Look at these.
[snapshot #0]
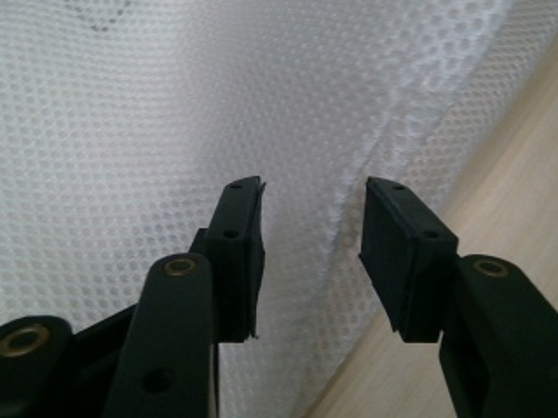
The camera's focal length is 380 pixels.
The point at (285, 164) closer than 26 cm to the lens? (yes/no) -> Yes.
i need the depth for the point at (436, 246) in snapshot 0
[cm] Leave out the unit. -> 7.1
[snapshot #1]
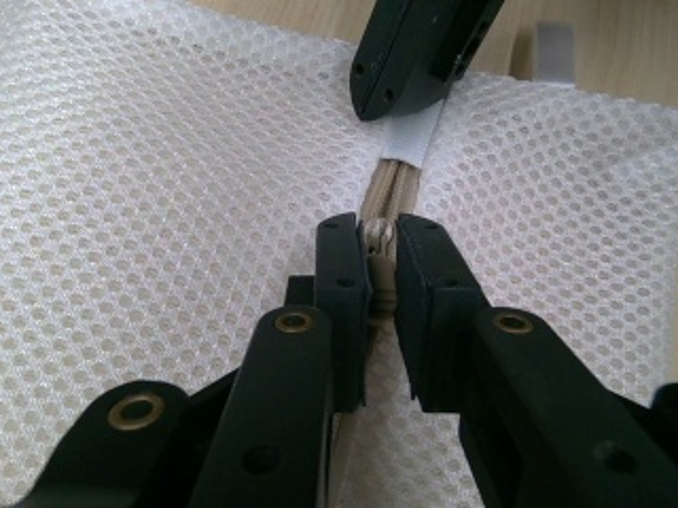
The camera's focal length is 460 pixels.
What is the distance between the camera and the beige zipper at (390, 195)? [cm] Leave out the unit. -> 12.2
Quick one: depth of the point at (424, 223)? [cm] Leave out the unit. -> 9.1
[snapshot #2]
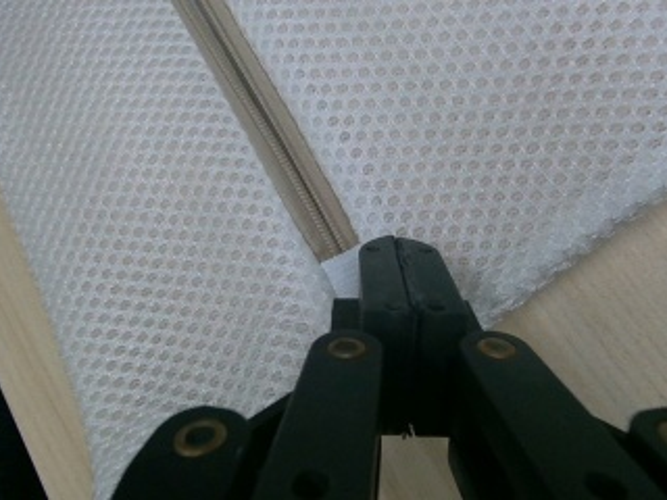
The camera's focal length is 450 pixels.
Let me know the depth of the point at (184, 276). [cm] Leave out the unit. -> 12.4
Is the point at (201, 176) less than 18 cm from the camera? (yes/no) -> Yes.
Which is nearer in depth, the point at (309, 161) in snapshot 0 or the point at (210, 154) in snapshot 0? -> point at (309, 161) in snapshot 0
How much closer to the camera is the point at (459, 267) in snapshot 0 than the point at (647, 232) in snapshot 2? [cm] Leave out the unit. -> 3.1
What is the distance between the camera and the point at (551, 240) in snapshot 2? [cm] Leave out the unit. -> 10.3
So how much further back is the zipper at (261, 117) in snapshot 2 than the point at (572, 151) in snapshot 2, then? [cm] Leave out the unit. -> 2.2
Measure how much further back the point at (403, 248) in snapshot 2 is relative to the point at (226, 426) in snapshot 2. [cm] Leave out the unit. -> 3.6
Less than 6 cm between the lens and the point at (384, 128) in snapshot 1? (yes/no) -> No.
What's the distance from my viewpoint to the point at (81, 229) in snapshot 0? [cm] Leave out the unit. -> 14.5
